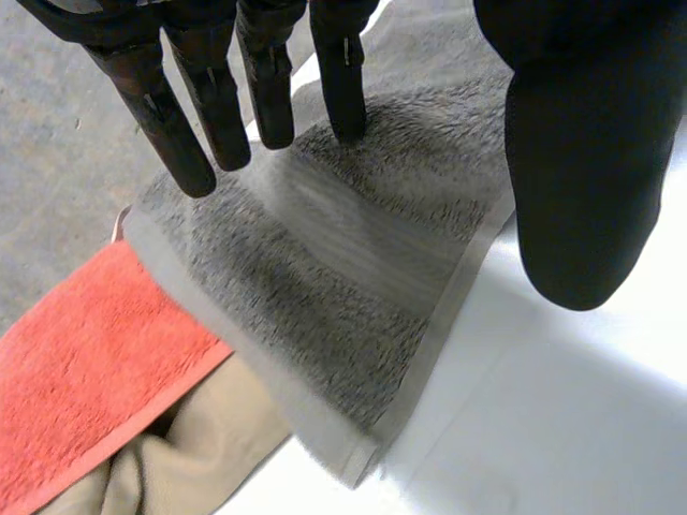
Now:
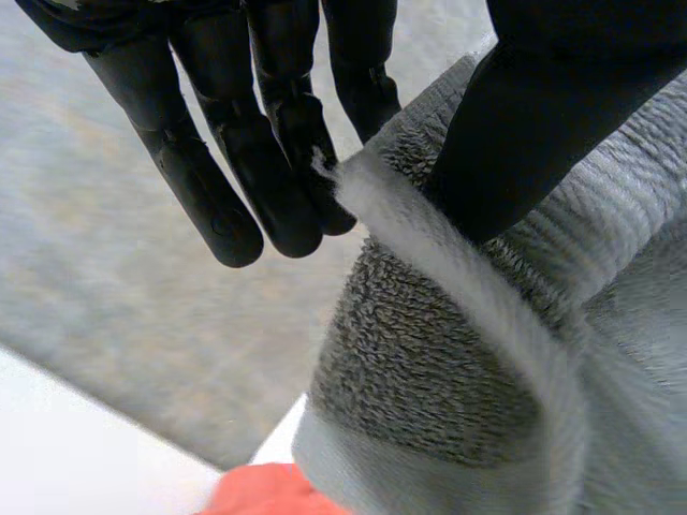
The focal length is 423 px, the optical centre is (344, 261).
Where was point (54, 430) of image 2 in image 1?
out of view
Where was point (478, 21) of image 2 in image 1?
out of view
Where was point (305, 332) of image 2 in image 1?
[96, 217]
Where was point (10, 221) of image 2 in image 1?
out of view
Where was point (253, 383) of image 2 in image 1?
[29, 276]
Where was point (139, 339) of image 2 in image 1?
out of view
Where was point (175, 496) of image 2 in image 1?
out of view
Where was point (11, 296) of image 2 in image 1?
out of view
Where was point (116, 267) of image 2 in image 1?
out of view
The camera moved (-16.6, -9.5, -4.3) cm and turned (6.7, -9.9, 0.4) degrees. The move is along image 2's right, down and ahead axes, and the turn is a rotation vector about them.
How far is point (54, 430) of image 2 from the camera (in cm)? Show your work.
In image 1: out of view, so can't triangulate
Estimated depth ≈ 50.1 cm
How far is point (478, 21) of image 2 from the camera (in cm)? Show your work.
In image 1: out of view, so can't triangulate
Estimated depth ≈ 66.3 cm
